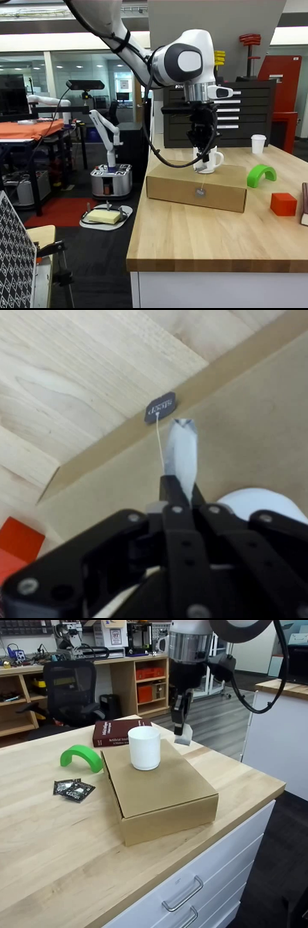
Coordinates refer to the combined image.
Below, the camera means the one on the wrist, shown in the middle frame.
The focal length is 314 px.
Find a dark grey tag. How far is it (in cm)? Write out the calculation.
Pixel: (161, 408)
Edge pixels: (144, 417), (176, 399)
Apparent size = sqrt((176 - 144)**2 + (417 - 399)**2) = 37 px
Physical size ~ 3.3 cm
Depth = focal length * physical size / apparent size = 314 * 3.3 / 37 = 28.0 cm
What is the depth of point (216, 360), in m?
0.282
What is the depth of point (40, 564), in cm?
9.3
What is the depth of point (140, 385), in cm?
29.9
